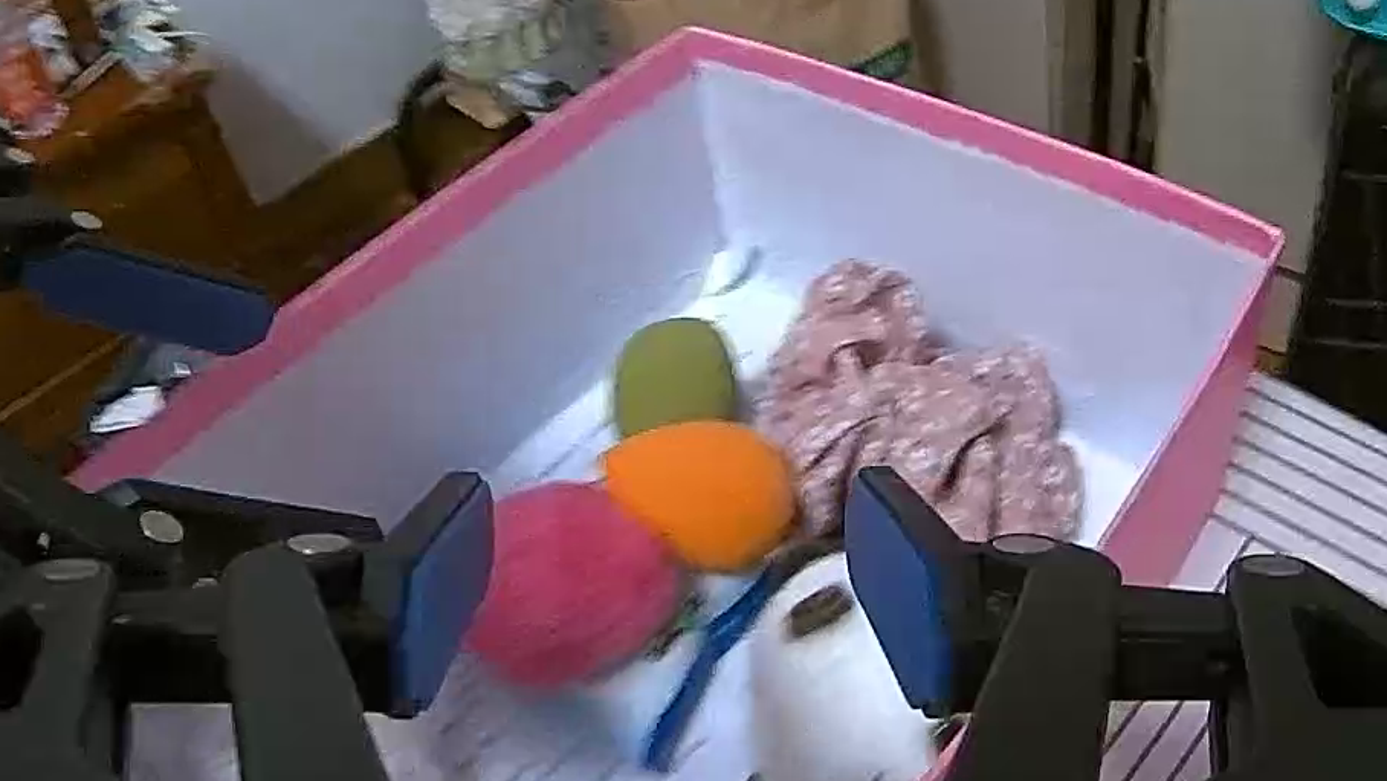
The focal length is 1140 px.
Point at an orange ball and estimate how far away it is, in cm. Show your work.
Position in the image: (711, 489)
Opposite edges: (645, 431), (775, 544)
Apparent span = √((775 − 645)² + (544 − 431)²) = 172 px
Physical span ≈ 4.3 cm
Depth = focal length × physical span / apparent span = 1140 × 4.3 / 172 = 28.5 cm
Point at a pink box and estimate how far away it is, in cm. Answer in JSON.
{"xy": [472, 330], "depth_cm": 33.5}
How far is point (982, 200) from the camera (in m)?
0.310
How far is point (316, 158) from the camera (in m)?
1.544
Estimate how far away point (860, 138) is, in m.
0.333
